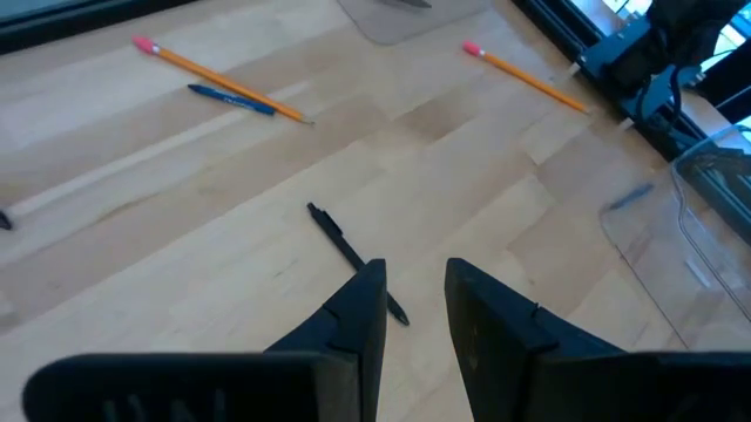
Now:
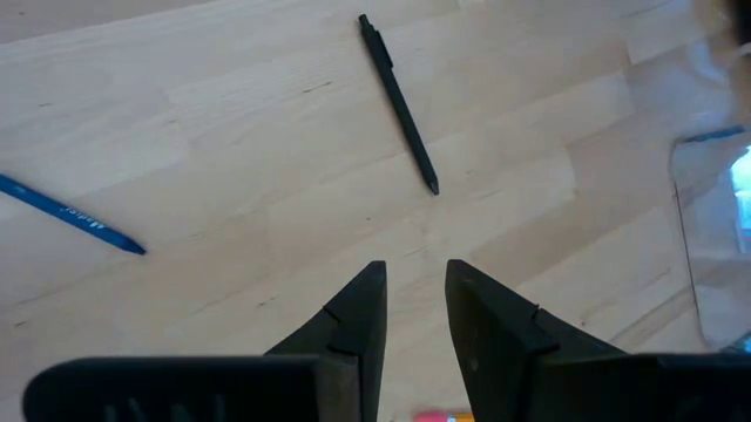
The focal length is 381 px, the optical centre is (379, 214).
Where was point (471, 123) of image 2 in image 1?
[419, 256]
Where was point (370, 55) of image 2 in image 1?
[322, 231]
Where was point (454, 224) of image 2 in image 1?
[432, 346]
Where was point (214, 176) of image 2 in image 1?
hidden
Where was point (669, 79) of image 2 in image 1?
[573, 166]
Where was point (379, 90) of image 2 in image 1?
[337, 255]
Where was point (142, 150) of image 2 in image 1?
hidden
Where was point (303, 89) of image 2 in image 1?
[275, 274]
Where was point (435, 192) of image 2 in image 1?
[406, 324]
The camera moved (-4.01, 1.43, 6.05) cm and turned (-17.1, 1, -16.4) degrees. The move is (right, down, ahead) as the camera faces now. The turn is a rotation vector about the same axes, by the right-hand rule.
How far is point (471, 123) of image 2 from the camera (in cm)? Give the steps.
Same point in image 1: (419, 256)
Lens distortion: small
Corrected for the turn = (419, 256) rotated by (17.1, -1, 16.4) degrees = (415, 152)
Shift in x = 415 - 471 = -56 px
Pixels from centre = 415 - 379 = 36 px
Depth = (focal length × move right - pixels from centre × move ahead) / shift = (381 × (-4.01) - 36 × 6.05) / (-56) = (-1527.81 - 217.8) / (-56) = -1745.61 / (-56) = 31.2 cm
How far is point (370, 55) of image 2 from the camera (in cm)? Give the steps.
Same point in image 1: (322, 231)
Lens distortion: small
Corrected for the turn = (322, 231) rotated by (17.1, -1, 16.4) degrees = (327, 98)
Shift in x = 327 - 370 = -43 px
Pixels from centre = 327 - 379 = -52 px
Depth = (focal length × move right - pixels from centre × move ahead) / shift = (381 × (-4.01) - (-52) × 6.05) / (-43) = (-1527.81 - (-314.6)) / (-43) = -1213.21 / (-43) = 28.2 cm
